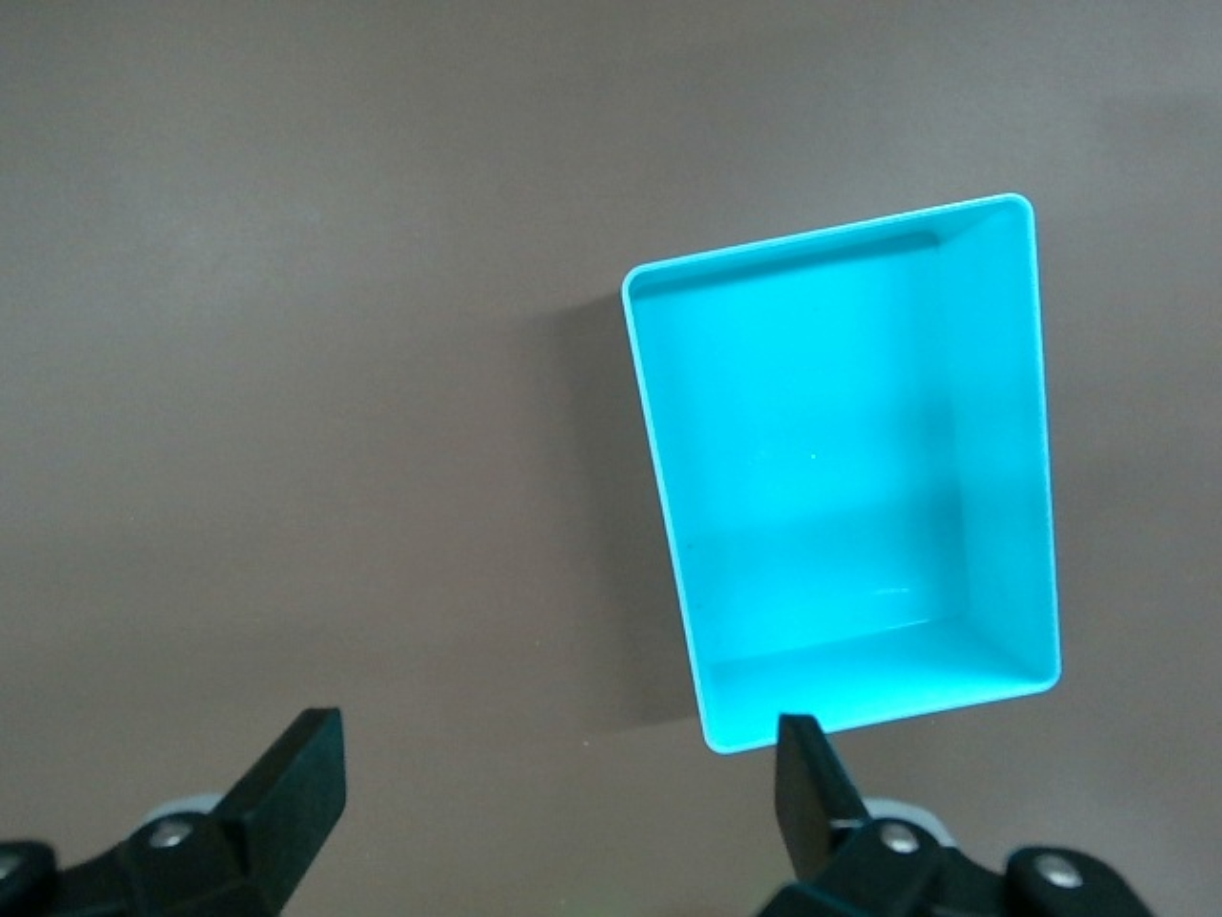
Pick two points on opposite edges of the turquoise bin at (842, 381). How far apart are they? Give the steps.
Physical size ≈ 25.6 cm
Edge pixels: (664, 511), (1047, 439)
Apparent size = √((1047 − 664)² + (511 − 439)²) = 390 px
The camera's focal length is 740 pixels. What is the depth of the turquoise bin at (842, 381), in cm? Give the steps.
Depth = focal length × physical size / apparent size = 740 × 25.6 / 390 = 48.6 cm
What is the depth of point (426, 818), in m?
0.606
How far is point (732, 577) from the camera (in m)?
0.567
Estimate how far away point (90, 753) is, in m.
0.584
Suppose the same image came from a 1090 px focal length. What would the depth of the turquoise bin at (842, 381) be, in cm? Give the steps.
Depth = focal length × physical size / apparent size = 1090 × 25.6 / 390 = 71.5 cm
